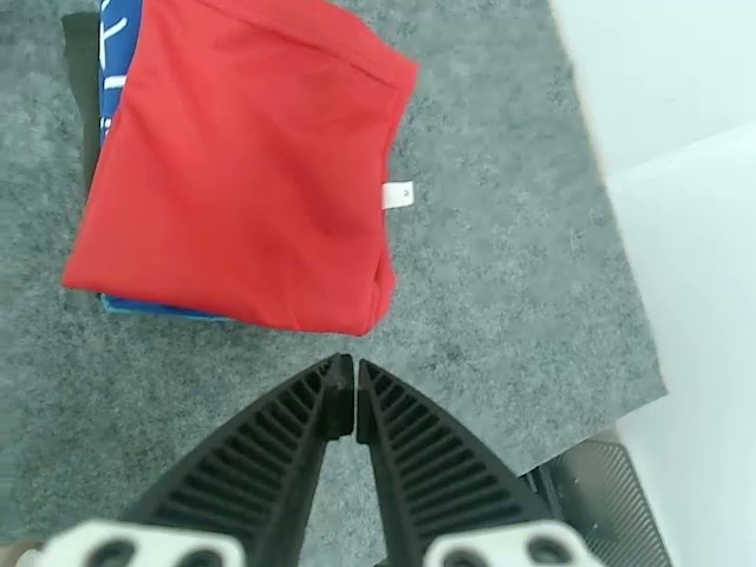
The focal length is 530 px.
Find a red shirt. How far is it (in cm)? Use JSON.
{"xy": [236, 165], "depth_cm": 26.0}
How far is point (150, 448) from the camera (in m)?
0.29
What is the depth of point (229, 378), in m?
0.31
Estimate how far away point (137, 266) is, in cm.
24.2
